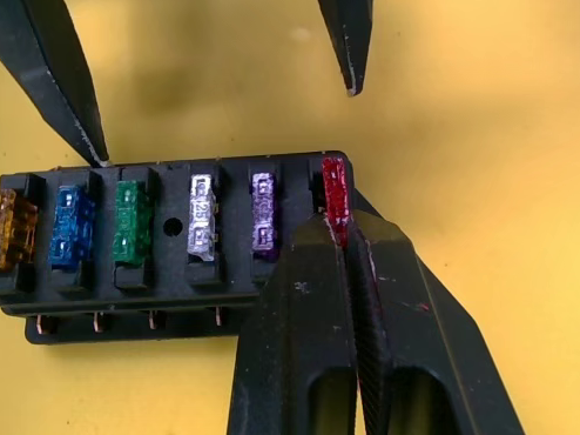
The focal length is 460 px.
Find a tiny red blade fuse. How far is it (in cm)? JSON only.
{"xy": [335, 173], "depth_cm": 10.7}
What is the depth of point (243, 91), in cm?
15.5
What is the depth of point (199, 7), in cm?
16.5
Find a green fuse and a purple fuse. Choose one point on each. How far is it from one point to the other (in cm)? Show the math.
Green fuse: pixel (130, 247), depth ≈ 10.4 cm
Purple fuse: pixel (264, 181), depth ≈ 10.7 cm
Gap in the image plane ≈ 3.4 cm
Depth gap = 10.7 − 10.4 = 0.3 cm
Distance = √(gap in the image plane² + depth gap²) = √(3.4² + 0.3²) = 3.4 cm
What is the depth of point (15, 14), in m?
0.108
